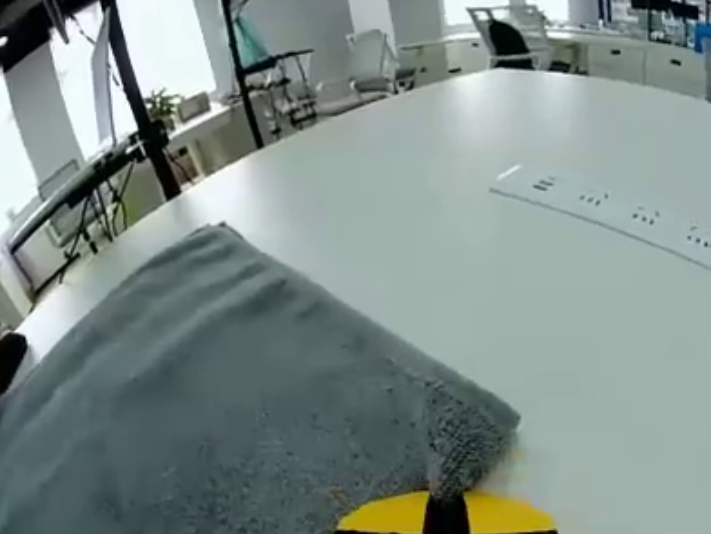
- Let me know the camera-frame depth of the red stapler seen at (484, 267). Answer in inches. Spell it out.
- not in frame
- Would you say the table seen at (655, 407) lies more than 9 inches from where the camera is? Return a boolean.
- false
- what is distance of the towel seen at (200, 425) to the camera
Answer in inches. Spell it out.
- seven inches
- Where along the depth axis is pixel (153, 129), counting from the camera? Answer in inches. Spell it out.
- twenty-seven inches
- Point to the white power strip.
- (672, 235)
